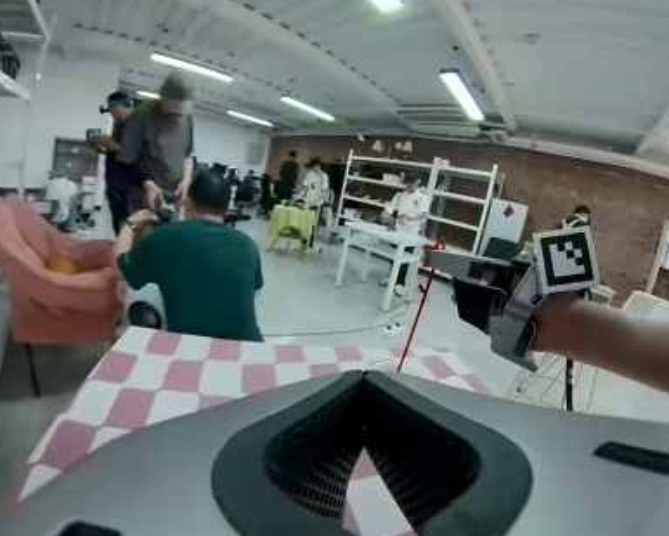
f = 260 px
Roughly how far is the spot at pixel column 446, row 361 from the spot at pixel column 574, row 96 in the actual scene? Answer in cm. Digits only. 351.5
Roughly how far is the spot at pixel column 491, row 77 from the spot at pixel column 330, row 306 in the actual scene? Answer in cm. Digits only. 298.9
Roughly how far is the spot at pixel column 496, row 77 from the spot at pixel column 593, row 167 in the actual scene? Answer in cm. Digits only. 211.1
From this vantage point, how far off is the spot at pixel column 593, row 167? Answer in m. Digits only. 2.557
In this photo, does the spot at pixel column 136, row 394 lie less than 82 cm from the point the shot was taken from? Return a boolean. True
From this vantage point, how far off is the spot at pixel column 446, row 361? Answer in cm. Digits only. 64.1
